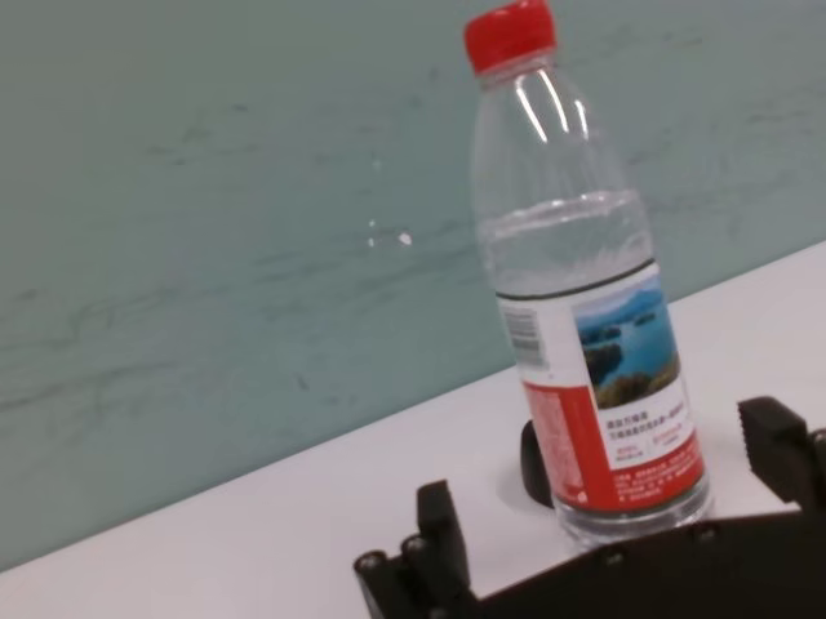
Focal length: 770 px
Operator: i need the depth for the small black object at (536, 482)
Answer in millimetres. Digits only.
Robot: 391
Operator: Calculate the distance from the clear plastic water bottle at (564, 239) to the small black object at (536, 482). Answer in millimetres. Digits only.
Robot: 161
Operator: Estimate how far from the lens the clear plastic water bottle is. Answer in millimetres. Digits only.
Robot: 274
